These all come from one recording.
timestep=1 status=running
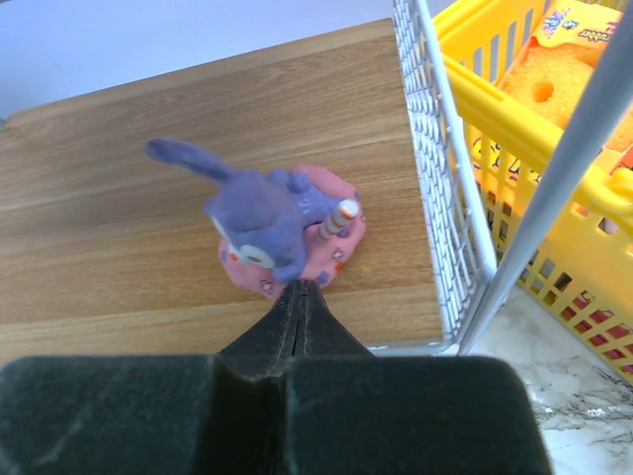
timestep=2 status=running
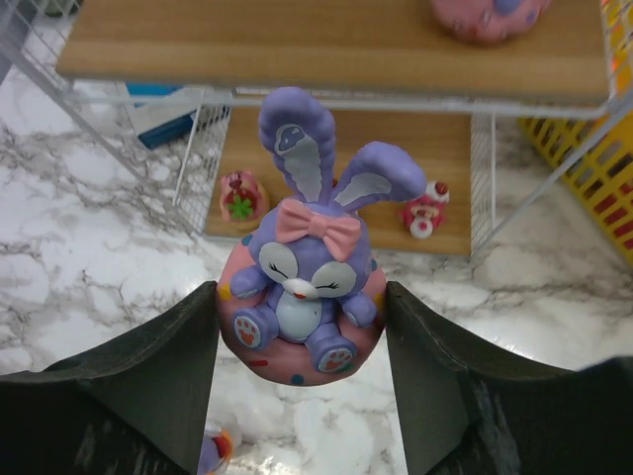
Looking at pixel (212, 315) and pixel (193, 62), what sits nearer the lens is pixel (212, 315).
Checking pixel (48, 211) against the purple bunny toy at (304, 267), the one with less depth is the purple bunny toy at (304, 267).
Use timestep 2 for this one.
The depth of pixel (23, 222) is 476 mm.
